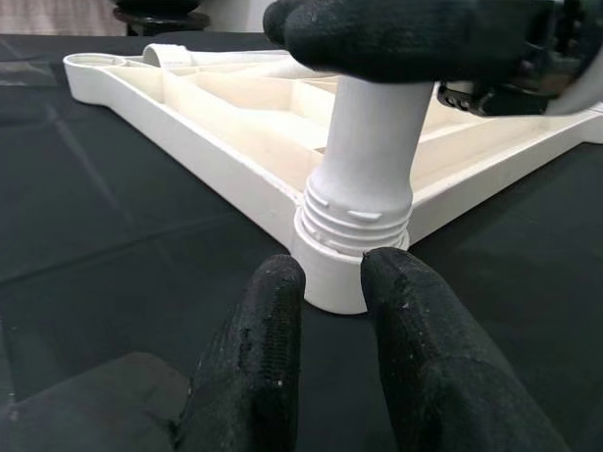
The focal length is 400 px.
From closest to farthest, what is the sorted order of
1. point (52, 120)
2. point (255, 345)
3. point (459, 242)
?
point (255, 345), point (459, 242), point (52, 120)

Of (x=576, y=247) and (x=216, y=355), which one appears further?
(x=576, y=247)

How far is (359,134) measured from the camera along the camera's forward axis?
0.498 ft

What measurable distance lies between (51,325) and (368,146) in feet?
0.516

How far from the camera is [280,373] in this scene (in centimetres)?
6.1

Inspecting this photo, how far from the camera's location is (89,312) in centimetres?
19.1

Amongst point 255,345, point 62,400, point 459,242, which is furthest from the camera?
point 459,242

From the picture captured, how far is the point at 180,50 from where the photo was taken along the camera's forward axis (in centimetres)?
39.9

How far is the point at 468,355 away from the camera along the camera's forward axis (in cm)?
6.0

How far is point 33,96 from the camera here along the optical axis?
409 millimetres

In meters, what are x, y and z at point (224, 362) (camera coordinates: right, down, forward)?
(-0.012, 0.021, 0.062)

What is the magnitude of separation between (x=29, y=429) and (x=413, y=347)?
0.137 m

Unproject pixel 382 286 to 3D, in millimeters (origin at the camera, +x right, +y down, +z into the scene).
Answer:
(16, 12, 80)

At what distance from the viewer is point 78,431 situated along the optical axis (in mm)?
137

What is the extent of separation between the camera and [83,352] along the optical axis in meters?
0.169

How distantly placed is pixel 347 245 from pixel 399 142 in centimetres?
4.6

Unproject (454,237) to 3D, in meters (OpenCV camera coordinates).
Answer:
(0.101, 0.008, 0.270)

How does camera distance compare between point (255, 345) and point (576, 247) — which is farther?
point (576, 247)

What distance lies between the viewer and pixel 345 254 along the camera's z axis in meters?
0.169

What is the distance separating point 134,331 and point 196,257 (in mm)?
63

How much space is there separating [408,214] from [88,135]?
0.979ft

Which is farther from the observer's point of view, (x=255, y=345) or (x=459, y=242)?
(x=459, y=242)

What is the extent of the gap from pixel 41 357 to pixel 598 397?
0.244 meters
